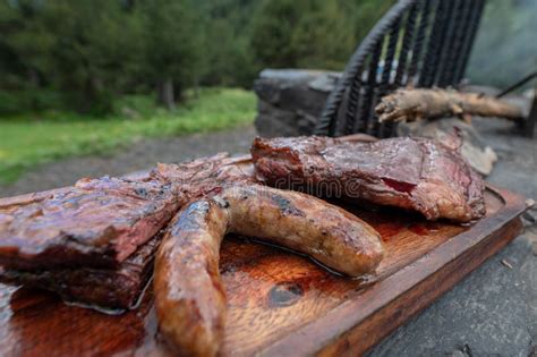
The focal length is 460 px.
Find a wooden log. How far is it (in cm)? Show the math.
Location: (442, 105)
Opposite edges: (376, 105), (521, 109)
Size in pixels = √((521 - 376)² + (109 - 105)²) = 145 px
Real size ≈ 22.9 cm
Distance = focal length × real size / size in pixels = 460 × 22.9 / 145 = 72.6 cm
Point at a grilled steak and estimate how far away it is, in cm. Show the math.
Location: (376, 172)
Opposite edges: (252, 154), (483, 190)
Size in pixels = √((483 - 252)² + (190 - 154)²) = 234 px
Real size ≈ 23.6 cm
Distance = focal length × real size / size in pixels = 460 × 23.6 / 234 = 46.4 cm
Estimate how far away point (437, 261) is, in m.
0.414
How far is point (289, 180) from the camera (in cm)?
46.6
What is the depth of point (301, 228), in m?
0.404
